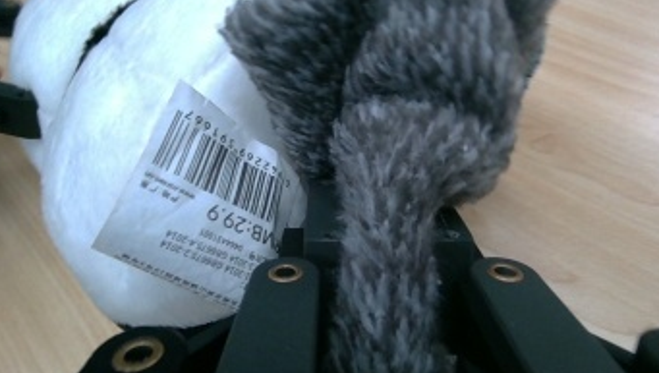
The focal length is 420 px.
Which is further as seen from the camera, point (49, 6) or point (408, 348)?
point (49, 6)

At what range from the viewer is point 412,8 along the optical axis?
7.7cm

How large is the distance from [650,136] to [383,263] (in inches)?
8.42

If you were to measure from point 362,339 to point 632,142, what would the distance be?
21.4cm

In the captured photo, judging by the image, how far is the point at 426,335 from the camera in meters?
0.068

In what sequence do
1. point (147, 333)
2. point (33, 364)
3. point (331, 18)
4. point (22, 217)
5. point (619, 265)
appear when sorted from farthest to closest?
point (22, 217)
point (33, 364)
point (619, 265)
point (331, 18)
point (147, 333)

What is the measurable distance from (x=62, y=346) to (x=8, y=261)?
0.071 meters

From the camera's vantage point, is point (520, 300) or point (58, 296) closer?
point (520, 300)

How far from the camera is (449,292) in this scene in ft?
0.252

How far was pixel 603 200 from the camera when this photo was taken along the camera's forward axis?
200mm

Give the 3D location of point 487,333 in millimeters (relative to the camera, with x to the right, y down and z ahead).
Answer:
(24, 22, 63)

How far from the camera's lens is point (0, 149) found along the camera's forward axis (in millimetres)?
293

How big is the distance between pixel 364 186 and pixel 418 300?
0.072ft

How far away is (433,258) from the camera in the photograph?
0.244ft

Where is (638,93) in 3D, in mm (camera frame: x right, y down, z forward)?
(170, -51, 226)

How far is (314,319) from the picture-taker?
62 mm

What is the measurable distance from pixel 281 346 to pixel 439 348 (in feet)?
0.095

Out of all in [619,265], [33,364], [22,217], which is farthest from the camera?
[22,217]

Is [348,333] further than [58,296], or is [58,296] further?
[58,296]

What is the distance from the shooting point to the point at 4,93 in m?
0.180

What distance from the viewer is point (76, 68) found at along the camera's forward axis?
17.0 centimetres

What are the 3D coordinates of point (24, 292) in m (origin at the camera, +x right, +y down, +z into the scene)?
(-0.167, 0.058, 0.232)

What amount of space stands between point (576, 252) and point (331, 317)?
16.3 cm
